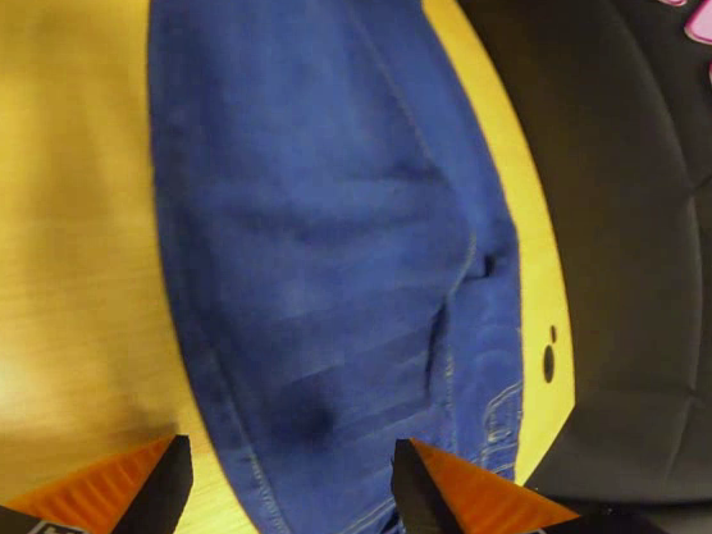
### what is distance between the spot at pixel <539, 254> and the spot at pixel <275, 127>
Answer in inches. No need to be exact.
About 17 in, straight-line.

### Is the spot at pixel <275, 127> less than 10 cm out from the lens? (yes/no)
no

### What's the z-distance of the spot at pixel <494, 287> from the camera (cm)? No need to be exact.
The camera is 32 cm from the spot at pixel <494, 287>.

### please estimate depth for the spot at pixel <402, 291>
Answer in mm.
Its depth is about 224 mm.

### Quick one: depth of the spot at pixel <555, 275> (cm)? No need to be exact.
55 cm, roughly.

